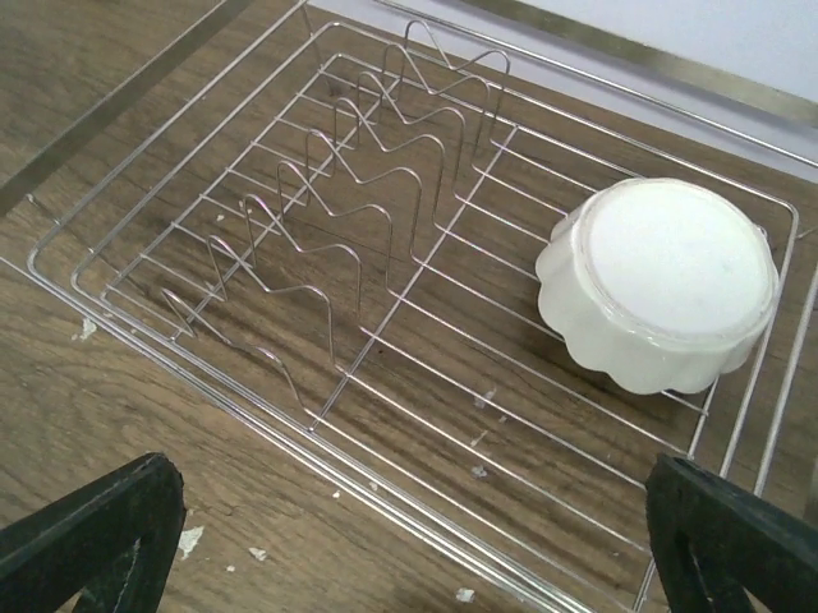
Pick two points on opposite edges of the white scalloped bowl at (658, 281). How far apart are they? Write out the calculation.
True size: about 13.0 cm
Edge pixels: (607, 374), (707, 190)
Size in pixels = sqrt((707 - 607)^2 + (374 - 190)^2) = 209 px
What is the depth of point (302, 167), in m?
0.41
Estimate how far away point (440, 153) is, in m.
0.41
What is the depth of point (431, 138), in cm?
40.9
